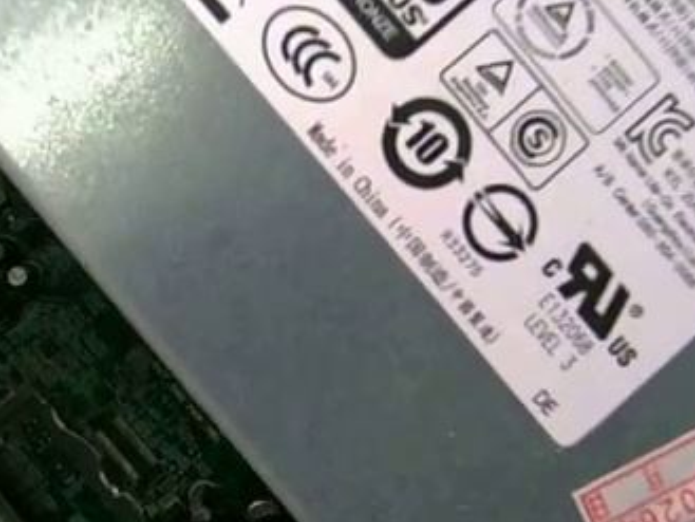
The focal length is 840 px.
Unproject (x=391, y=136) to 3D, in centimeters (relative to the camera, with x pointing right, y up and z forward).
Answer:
(0.3, 0.9, 6.5)

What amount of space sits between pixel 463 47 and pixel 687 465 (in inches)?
1.45

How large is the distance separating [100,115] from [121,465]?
153 millimetres

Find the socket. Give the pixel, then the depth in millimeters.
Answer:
(62, 501), 193 millimeters

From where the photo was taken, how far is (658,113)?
6.9 centimetres

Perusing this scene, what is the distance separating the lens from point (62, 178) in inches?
2.35

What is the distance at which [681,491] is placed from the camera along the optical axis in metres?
0.069

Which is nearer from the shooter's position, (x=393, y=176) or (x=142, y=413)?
(x=393, y=176)

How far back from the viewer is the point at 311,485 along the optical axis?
0.207 ft

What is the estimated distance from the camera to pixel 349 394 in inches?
2.51

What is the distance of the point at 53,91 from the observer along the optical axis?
0.060 meters

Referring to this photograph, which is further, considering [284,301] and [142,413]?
[142,413]

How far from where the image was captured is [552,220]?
0.221 feet

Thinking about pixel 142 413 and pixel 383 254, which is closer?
pixel 383 254

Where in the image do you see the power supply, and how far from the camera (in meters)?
[389, 184], 0.065 meters

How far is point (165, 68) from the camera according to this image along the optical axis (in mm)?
61

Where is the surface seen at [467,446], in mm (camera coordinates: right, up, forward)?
(9, -14, 65)

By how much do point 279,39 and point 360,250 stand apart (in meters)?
0.017

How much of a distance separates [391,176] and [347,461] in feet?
0.071
